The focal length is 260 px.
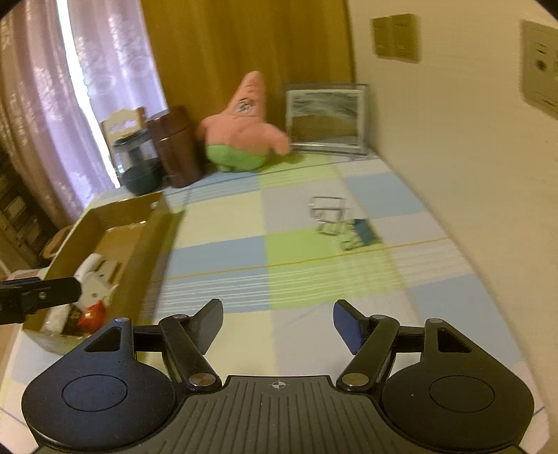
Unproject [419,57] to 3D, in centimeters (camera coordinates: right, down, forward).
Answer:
(22.7, -29.5, 29.6)

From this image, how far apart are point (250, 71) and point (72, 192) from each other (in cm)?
175.8

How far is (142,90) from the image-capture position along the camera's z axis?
1187 mm

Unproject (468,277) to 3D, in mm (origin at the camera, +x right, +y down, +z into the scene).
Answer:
(265, 50, 290)

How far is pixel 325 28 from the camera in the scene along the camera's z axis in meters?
0.482

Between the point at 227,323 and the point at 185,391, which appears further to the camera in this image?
the point at 227,323

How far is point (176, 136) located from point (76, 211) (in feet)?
5.600

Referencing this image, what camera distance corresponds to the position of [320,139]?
0.603 metres

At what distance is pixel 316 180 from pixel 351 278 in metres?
0.265

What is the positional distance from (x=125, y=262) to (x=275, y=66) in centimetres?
56.5

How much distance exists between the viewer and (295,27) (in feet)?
1.572

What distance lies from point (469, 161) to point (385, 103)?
0.275 m

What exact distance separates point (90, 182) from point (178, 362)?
6.506 feet

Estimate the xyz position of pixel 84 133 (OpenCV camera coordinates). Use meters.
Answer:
(-1.257, -0.703, 1.238)

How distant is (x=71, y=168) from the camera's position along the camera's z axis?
1371 millimetres

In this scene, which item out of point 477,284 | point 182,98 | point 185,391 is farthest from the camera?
point 182,98

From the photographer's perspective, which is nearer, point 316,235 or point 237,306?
point 237,306

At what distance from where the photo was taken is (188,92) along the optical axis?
560 millimetres

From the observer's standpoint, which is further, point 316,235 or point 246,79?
point 246,79

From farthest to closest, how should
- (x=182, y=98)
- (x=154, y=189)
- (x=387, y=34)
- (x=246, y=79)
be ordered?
(x=154, y=189) > (x=182, y=98) > (x=246, y=79) > (x=387, y=34)

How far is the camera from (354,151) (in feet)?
1.886

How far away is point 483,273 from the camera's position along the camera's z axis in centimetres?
27.9

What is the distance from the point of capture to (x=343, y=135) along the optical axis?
0.570 meters
